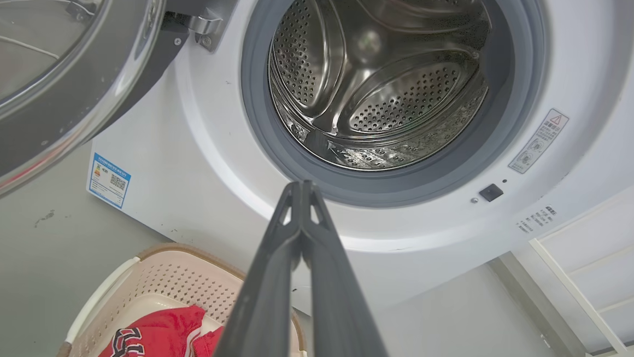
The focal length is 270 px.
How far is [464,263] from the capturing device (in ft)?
1.43

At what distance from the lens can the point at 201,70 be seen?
1.101 ft

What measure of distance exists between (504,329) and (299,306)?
3.453 ft

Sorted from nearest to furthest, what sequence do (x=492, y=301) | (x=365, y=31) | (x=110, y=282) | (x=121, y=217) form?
(x=110, y=282) < (x=121, y=217) < (x=365, y=31) < (x=492, y=301)

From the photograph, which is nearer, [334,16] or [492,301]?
[334,16]

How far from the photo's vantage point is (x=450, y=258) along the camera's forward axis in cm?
43.3

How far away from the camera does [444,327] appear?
91.9 centimetres

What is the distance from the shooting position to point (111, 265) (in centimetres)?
46.4

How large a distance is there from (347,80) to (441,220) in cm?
43.2

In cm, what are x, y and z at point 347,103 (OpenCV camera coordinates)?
(8.1, -20.2, 72.7)

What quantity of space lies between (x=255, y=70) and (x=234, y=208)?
22.7 cm

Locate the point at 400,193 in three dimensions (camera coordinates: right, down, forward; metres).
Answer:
(0.122, 0.022, 0.403)

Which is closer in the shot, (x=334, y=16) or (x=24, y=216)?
(x=24, y=216)

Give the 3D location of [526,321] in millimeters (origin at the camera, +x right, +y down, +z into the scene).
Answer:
(1020, 700, 1317)

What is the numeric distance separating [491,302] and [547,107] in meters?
1.24

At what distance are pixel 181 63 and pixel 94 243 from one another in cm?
38.2

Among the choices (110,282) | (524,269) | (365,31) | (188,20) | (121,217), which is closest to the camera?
(188,20)

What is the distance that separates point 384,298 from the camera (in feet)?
1.72

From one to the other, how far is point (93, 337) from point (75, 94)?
36.5 cm

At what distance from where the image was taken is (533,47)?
0.878ft

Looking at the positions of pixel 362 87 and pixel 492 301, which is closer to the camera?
pixel 362 87

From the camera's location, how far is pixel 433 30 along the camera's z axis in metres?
0.60

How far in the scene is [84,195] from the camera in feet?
1.66
